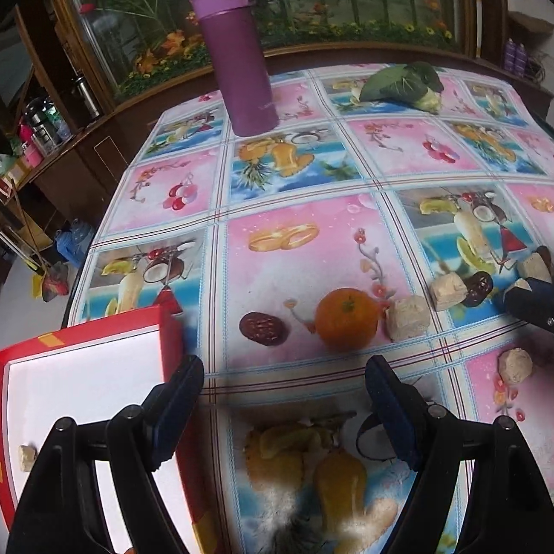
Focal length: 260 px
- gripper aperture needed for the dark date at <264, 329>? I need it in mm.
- About 18 mm.
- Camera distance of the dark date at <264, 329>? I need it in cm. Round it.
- About 15 cm.
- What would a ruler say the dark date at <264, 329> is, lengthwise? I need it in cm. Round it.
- About 3 cm.
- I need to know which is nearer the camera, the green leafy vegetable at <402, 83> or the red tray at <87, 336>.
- The red tray.
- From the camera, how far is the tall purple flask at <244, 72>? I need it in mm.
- About 223 mm.
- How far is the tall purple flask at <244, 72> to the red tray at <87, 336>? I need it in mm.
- About 310 mm.
